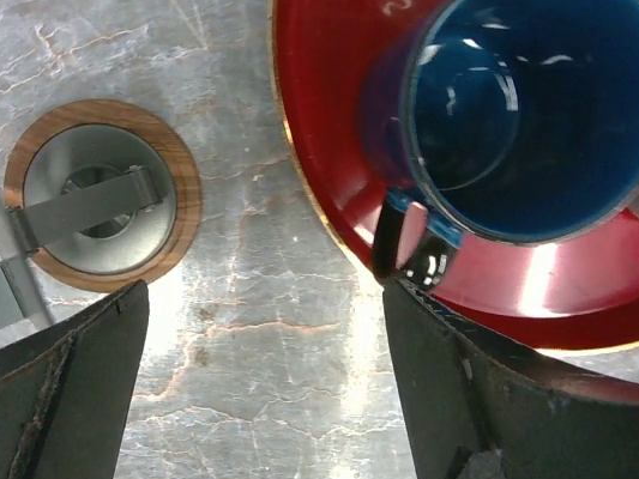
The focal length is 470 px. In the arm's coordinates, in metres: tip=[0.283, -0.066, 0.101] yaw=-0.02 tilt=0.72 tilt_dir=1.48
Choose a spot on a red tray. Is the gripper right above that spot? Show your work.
Red tray: pixel (324, 121)
Where the gripper would land: (256, 239)
Offset right in the picture ≈ 0.032 m
Offset up in the picture ≈ 0.058 m
Picture right, in the arm's axes = (cos(yaw), sin(yaw)) = (cos(-0.02), sin(-0.02)) = (1.000, -0.020)
Picture up, in the arm's axes = (-sin(yaw), cos(yaw)) = (0.020, 1.000)
Move = offset right × picture right + offset up × picture up = 0.032 × (1.000, -0.020) + 0.058 × (0.020, 1.000) = (0.033, 0.057) m
New position = tip + move = (0.283, -0.066) + (0.033, 0.057) = (0.316, -0.009) m
Length of the move = √(0.033² + 0.057²) = 0.066 m
Lined up (within 0.02 m)? 0.066 ≥ 0.02, so no
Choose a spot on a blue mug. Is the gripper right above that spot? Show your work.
Blue mug: pixel (514, 98)
Where the gripper would land: (256, 239)
Offset right in the picture ≈ 0.118 m
Offset up in the picture ≈ 0.067 m
Picture right, in the arm's axes = (cos(yaw), sin(yaw)) = (cos(-0.02), sin(-0.02)) = (1.000, -0.020)
Picture up, in the arm's axes = (-sin(yaw), cos(yaw)) = (0.020, 1.000)
Move = offset right × picture right + offset up × picture up = 0.118 × (1.000, -0.020) + 0.067 × (0.020, 1.000) = (0.119, 0.065) m
New position = tip + move = (0.283, -0.066) + (0.119, 0.065) = (0.402, -0.001) m
Length of the move = √(0.119² + 0.065²) = 0.136 m
Lined up (within 0.02 m)? 0.136 ≥ 0.02, so no
